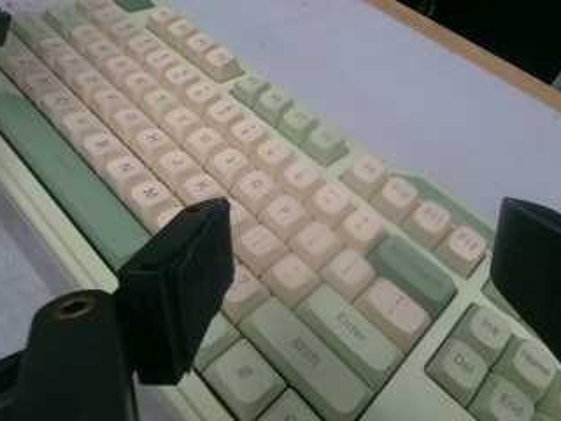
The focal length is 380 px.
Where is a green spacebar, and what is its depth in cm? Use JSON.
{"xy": [109, 227], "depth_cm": 14.7}
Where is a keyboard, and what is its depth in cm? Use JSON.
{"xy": [127, 123], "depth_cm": 18.2}
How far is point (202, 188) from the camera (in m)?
0.17
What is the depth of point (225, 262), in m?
0.09
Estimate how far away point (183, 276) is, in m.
0.07
